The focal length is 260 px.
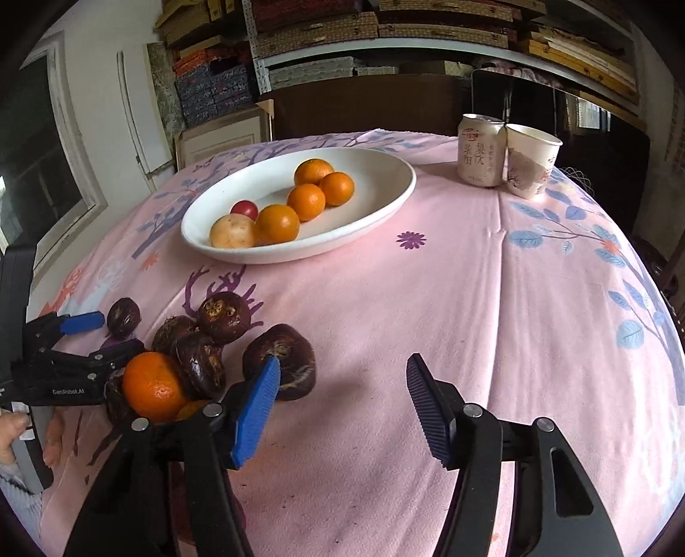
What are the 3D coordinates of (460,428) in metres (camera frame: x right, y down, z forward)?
(0.034, 0.040, 0.065)

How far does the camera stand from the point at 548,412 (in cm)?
10.0

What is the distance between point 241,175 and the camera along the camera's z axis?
32.5cm

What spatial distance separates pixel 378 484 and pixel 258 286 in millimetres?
164

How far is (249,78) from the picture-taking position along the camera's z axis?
0.927 m

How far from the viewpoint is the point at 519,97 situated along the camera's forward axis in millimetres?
1423

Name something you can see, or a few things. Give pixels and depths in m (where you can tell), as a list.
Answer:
- paper cup [531,161]: 0.215 m
- white plate [377,210]
- yellow fruit [232,232]: 0.196 m
- drink can [480,150]: 0.250 m

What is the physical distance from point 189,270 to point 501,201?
0.347 m

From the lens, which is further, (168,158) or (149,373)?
(168,158)

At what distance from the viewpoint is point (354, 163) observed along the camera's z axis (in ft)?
1.056

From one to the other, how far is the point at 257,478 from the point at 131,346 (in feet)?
0.464

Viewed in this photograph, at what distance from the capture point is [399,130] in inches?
36.21

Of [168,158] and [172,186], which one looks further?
[168,158]

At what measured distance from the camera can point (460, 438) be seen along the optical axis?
61mm

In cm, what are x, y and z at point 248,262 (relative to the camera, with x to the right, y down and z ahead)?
(-7.4, -2.2, 19.3)

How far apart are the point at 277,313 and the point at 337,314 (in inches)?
1.69

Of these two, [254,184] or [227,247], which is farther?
[254,184]

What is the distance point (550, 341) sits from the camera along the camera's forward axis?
0.129 m
